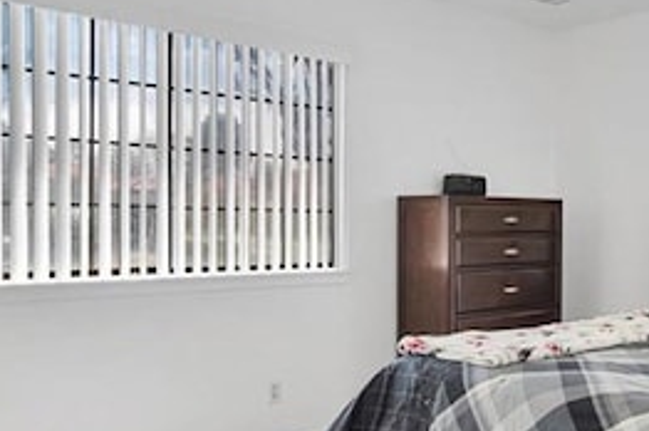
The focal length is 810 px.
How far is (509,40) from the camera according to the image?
17.0 ft

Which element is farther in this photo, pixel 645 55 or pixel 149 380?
pixel 645 55

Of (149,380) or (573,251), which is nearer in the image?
(149,380)

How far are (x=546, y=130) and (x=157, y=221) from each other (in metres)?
2.70

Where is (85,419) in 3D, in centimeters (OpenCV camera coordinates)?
(-98, 87, 372)

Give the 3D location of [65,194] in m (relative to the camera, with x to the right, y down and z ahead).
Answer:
(-1.04, -0.08, 3.75)

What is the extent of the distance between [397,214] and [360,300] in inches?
21.7

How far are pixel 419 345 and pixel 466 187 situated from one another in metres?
2.48

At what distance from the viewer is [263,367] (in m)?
4.20

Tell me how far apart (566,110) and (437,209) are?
154 cm

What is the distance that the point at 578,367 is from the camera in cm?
199

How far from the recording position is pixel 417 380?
7.11 feet

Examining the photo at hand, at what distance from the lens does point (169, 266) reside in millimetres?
4011

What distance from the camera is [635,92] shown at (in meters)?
4.82

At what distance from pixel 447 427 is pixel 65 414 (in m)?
2.18

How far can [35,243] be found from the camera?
145 inches

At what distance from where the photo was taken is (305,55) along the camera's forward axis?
14.3ft

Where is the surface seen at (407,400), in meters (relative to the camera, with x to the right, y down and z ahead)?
(0.23, 0.50, 2.17)

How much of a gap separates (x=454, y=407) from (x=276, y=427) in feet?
7.83

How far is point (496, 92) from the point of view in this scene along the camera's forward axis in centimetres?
512
